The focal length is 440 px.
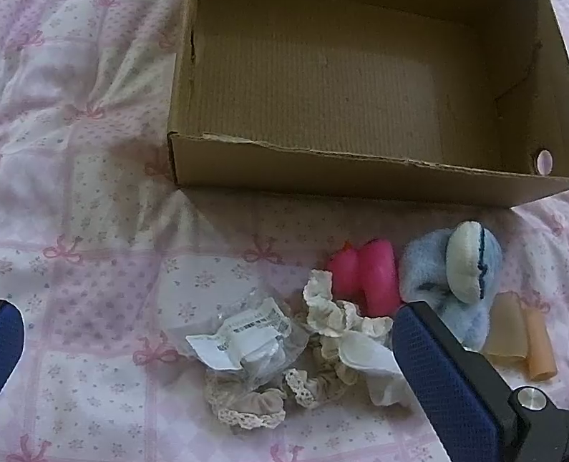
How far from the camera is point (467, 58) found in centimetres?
36.3

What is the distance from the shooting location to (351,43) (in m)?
0.34

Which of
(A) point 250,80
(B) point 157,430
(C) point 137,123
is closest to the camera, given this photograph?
(B) point 157,430

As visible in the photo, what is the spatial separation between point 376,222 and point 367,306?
0.07 metres

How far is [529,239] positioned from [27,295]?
0.36 meters

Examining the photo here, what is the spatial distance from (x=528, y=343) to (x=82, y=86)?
1.235 ft

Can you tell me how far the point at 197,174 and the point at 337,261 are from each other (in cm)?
9.9

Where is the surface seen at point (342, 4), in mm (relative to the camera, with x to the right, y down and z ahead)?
(57, -193, 345)

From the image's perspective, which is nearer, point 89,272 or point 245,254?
point 89,272

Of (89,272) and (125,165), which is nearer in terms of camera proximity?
(89,272)

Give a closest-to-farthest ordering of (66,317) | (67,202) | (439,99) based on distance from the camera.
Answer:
(66,317) → (67,202) → (439,99)

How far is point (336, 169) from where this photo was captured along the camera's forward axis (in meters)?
0.24

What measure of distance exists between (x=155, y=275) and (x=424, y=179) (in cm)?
16.6

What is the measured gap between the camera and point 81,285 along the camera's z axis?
23.5 centimetres

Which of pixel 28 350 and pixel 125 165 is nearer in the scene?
pixel 28 350

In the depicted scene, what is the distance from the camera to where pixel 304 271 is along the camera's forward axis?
0.27m

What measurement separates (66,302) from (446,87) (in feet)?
1.10

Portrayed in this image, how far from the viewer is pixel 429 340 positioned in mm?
100

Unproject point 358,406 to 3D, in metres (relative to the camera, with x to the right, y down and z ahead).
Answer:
(0.044, 0.098, 0.232)

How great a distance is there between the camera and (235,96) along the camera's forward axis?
12.27 inches

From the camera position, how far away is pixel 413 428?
0.22 m

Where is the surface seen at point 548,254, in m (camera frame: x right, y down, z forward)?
(0.215, 0.025, 0.312)

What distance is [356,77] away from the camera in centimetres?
33.5
